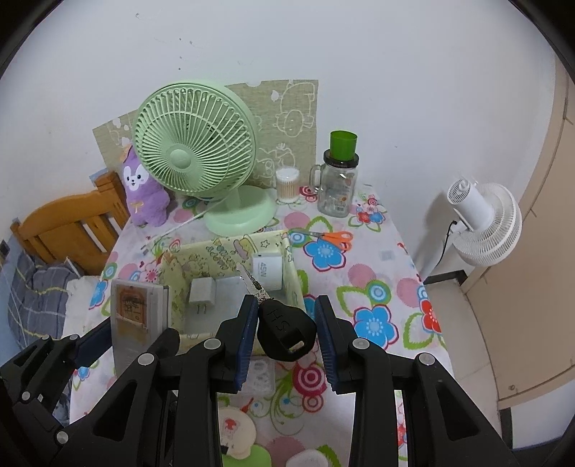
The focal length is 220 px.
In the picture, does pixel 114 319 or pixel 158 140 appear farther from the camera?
pixel 158 140

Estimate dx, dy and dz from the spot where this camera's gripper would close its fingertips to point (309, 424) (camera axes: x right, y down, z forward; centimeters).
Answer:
(3.0, 20.3, 9.7)

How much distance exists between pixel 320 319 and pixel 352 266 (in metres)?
0.32

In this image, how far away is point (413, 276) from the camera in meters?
0.38

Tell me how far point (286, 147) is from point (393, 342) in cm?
47.8

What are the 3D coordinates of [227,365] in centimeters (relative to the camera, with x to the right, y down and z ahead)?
(-2.1, 4.3, 7.0)

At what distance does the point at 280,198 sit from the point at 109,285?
1.520 ft

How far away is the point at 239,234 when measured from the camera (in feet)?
1.52

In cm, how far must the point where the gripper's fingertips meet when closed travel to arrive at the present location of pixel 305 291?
24.7

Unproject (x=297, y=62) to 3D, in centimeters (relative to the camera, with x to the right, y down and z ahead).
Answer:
(2.3, -38.8, 34.9)

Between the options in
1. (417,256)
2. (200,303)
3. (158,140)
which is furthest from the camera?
(417,256)

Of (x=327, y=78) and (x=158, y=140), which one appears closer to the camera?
(x=158, y=140)

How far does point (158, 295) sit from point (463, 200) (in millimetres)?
674

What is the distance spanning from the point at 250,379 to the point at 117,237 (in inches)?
28.17

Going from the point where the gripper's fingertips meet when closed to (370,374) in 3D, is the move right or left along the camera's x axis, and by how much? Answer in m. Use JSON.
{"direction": "right", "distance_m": 0.026}

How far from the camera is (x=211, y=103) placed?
232mm

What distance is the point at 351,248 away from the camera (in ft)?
1.41

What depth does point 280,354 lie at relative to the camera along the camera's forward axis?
10.8cm

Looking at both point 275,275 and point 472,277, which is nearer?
point 275,275

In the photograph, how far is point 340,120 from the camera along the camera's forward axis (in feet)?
1.50

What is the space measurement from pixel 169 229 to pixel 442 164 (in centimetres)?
81.9

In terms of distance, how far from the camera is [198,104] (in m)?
0.23

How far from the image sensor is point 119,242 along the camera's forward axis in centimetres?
47.2

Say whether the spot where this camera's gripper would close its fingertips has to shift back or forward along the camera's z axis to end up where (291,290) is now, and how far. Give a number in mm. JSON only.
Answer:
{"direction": "forward", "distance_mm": 145}

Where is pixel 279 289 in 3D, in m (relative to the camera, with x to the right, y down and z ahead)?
(-0.010, 0.068, 0.349)

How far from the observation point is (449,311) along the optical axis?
1.02m

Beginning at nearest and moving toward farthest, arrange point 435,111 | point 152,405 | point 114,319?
1. point 152,405
2. point 114,319
3. point 435,111
